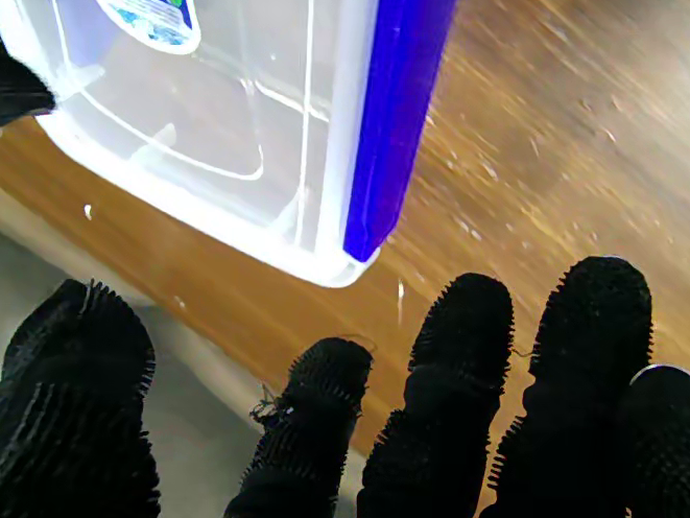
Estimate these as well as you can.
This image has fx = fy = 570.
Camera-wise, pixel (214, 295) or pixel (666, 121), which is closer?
pixel (666, 121)
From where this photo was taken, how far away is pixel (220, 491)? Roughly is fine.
approx. 19 in
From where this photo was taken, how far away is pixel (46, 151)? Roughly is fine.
approx. 16 in
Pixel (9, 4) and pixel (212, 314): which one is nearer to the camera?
pixel (9, 4)
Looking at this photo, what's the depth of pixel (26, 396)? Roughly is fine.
approx. 3 in
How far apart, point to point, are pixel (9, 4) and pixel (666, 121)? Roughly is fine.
approx. 8 in
